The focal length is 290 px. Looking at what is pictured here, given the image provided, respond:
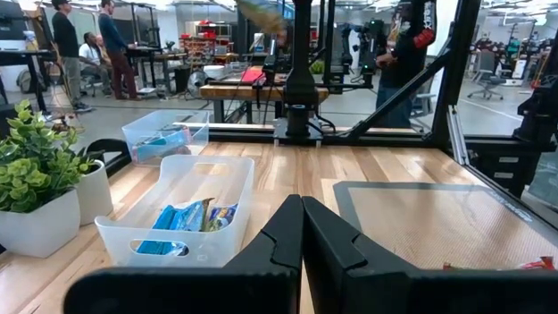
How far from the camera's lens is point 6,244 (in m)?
0.341

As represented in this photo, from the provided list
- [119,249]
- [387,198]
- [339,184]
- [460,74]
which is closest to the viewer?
[119,249]

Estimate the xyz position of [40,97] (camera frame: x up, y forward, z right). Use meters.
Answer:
(0.736, 3.537, -2.941)

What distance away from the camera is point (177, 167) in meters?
0.441

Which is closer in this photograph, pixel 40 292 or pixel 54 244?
pixel 40 292

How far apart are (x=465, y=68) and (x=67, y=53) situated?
173.01 inches

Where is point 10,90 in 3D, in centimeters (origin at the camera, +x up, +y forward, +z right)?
(81.6, 355.2, -332.5)

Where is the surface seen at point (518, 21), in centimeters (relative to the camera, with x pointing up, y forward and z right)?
(176.7, 375.3, 311.8)

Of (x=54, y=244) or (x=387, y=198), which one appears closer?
(x=54, y=244)

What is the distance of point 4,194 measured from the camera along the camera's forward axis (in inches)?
12.01

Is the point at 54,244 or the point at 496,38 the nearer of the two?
the point at 54,244

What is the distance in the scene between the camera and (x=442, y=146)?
0.727 meters

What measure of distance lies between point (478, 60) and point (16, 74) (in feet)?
19.998

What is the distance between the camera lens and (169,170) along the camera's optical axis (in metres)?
0.436

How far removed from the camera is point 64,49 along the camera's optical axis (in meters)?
3.585

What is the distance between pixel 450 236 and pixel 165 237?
0.365 meters

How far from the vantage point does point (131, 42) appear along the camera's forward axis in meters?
4.376

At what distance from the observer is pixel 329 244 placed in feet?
0.222

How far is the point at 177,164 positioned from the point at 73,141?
0.133 meters

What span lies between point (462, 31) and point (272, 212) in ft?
1.918

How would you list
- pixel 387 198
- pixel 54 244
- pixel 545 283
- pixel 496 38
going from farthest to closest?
1. pixel 496 38
2. pixel 387 198
3. pixel 54 244
4. pixel 545 283

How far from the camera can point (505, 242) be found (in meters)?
0.380

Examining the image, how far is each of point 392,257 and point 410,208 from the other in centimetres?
44.4
